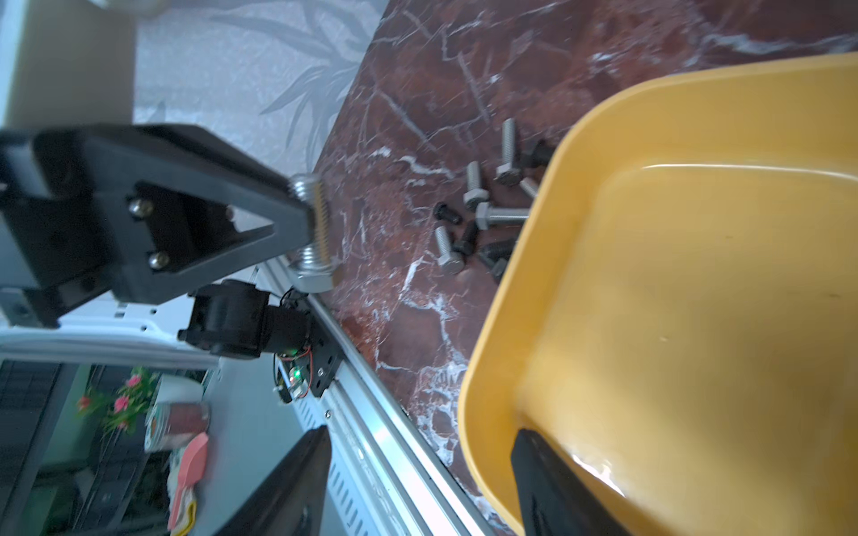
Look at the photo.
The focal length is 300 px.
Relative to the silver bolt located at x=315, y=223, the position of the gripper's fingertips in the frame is lower.
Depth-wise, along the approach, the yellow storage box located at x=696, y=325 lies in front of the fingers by 84 millimeters.
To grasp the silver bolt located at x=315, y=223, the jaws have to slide left.
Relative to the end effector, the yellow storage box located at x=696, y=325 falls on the right.
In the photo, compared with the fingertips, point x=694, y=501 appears lower.
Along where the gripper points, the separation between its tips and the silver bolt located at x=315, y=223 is 64 millimeters.
